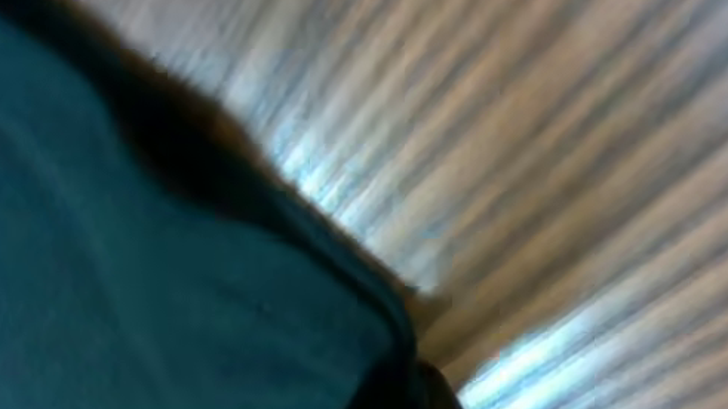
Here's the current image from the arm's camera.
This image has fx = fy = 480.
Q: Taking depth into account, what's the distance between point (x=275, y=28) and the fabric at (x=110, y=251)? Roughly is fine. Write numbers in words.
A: Six centimetres.
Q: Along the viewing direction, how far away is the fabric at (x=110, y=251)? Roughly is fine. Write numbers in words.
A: Ten centimetres.
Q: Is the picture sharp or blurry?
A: Blurry
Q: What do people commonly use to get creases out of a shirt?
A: An iron
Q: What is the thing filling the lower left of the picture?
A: A dark teal piece of fabric
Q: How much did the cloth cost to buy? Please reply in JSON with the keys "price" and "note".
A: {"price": null, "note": "The price can't be told from the photo."}
